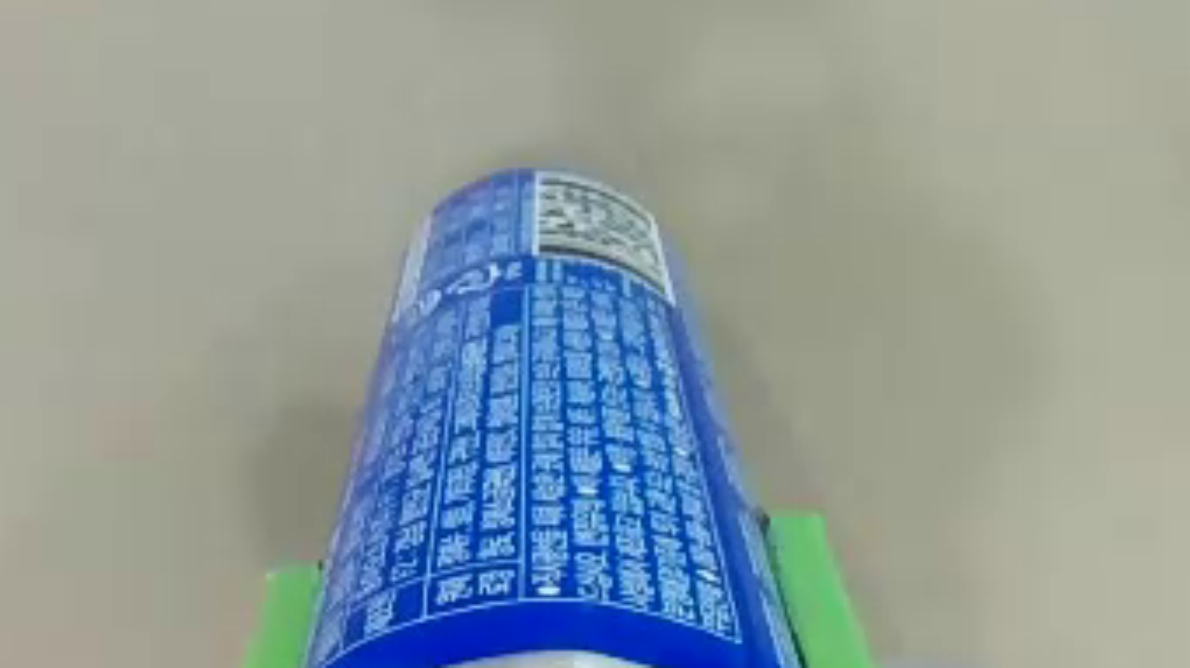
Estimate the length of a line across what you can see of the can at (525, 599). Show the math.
Physical span ~ 4.5 cm
Edge pixels: (311, 633), (767, 561)
Span in the image = sqrt((767 - 311)**2 + (633 - 561)**2) = 462 px
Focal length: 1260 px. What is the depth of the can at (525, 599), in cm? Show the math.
Distance from the camera = focal length * physical span / span in the image = 1260 * 4.5 / 462 = 12.3 cm
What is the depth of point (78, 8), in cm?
24.6
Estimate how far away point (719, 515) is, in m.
0.125
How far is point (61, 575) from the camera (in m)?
0.258
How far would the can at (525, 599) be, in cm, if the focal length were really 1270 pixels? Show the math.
Distance from the camera = focal length * physical span / span in the image = 1270 * 4.5 / 462 = 12.4 cm
